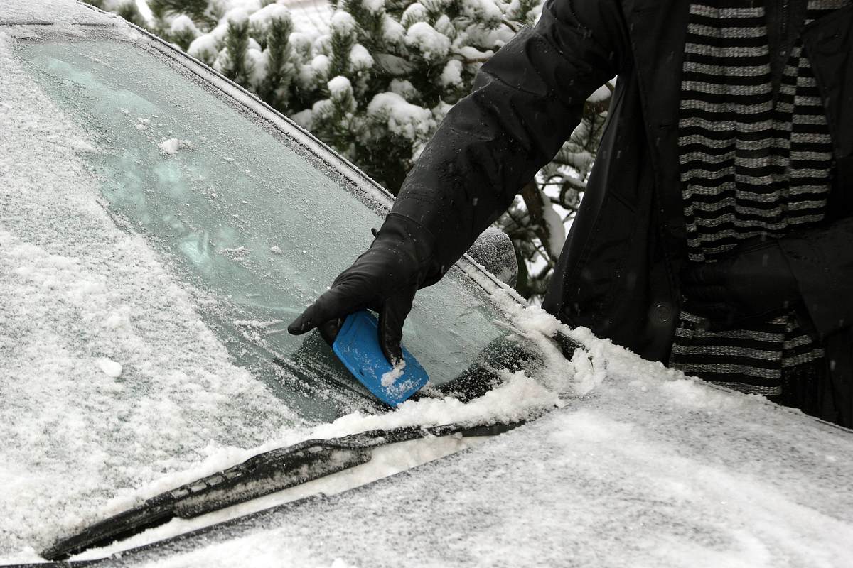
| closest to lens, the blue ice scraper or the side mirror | The blue ice scraper |
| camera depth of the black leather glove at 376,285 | 1.6 m |
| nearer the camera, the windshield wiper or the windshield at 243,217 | The windshield wiper |
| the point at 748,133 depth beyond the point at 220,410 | 0.3 m |
